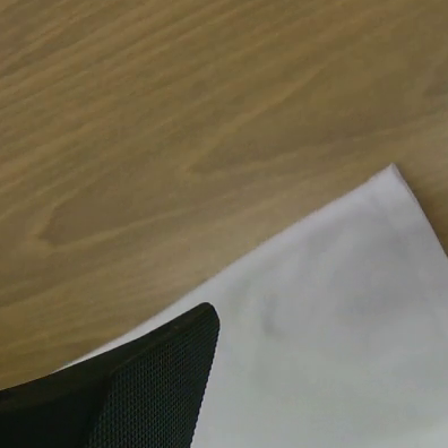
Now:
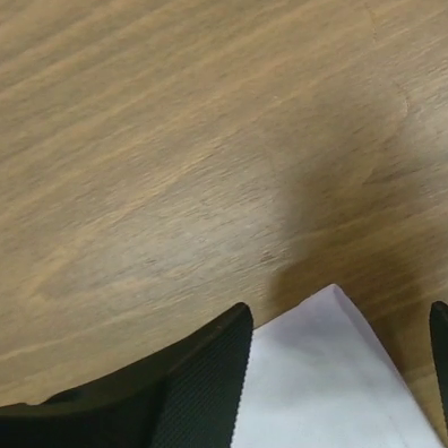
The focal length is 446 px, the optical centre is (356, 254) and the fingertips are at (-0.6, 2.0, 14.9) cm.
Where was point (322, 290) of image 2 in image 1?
[388, 171]
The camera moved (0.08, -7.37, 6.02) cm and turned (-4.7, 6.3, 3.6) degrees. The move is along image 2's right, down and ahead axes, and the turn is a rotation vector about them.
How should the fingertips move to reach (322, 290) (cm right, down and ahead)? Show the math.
Match in image 1: (388, 171)
Lens distortion: small
With the camera's turn undone = (388, 171) rotated by (4.7, -6.3, -3.6) degrees = (333, 132)
Parallax in y = 132 - 290 = -158 px
Pixels from centre = 132 - 254 = -122 px
Depth = (focal length · move down - pixels from centre · move ahead) / parallax = (446 · (-7.37) - (-122) · 6.02) / (-158) = (-3287.02 - (-734.44)) / (-158) = -2552.58 / (-158) = 16.2 cm
Right of the camera = (x - centre x) · depth / focal length = (322 - 356) · 16.2 / 446 = -1.2 cm
Down from the camera = (y - centre y) · depth / focal length = (290 - 254) · 16.2 / 446 = 1.3 cm
From the fingertips = (right, down, depth) - fingertips = (-1.2, 1.3, 16.2) - (-0.6, 2.0, 14.9) = (-0.6, -0.7, 1.3) cm
Between the fingers? maybe
